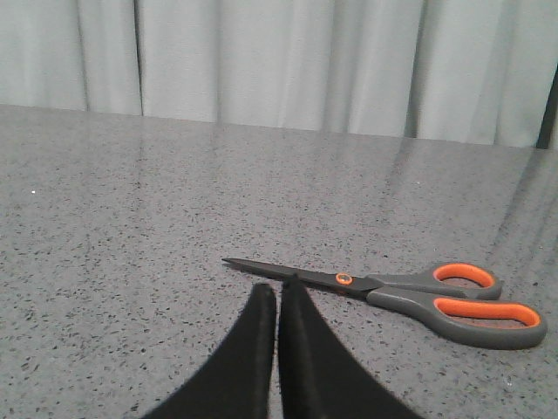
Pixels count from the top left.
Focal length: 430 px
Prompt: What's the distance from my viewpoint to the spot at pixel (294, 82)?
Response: Estimated at 599 mm.

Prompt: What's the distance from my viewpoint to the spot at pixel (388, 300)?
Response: Estimated at 269 mm.

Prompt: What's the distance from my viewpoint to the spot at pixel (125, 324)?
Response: Estimated at 232 mm.

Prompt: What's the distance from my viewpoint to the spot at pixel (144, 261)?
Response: Estimated at 287 mm.

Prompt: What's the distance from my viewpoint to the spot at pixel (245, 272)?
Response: Estimated at 289 mm.

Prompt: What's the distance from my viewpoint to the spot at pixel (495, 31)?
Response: Estimated at 607 mm.

